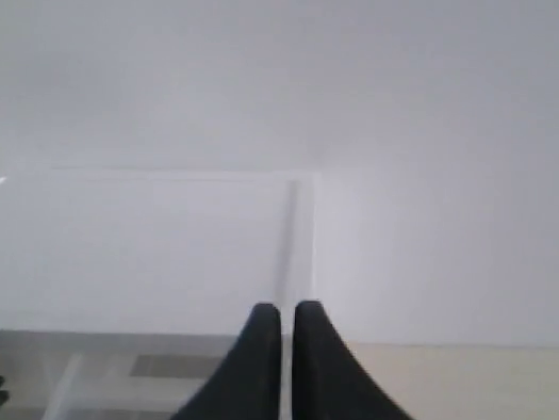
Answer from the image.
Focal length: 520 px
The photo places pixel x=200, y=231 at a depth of 0.461 m.
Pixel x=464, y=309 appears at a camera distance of 0.633 m.
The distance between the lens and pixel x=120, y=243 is 0.449 m.
